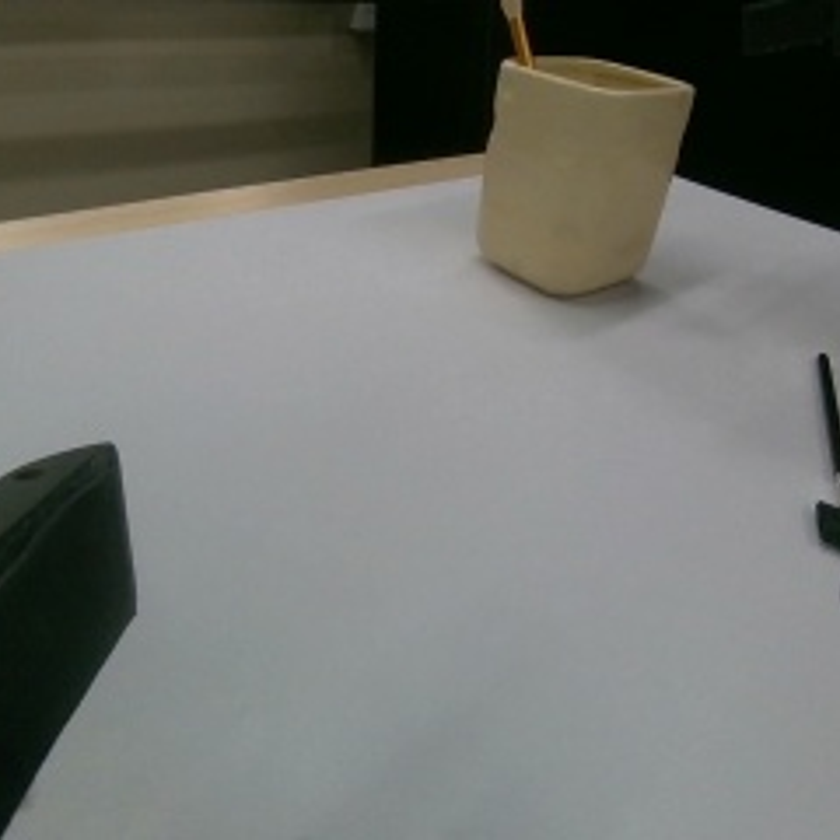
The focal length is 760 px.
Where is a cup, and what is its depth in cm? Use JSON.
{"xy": [589, 113], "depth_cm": 36.0}
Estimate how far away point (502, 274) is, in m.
0.437
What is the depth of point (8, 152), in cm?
135.1
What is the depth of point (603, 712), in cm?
20.1
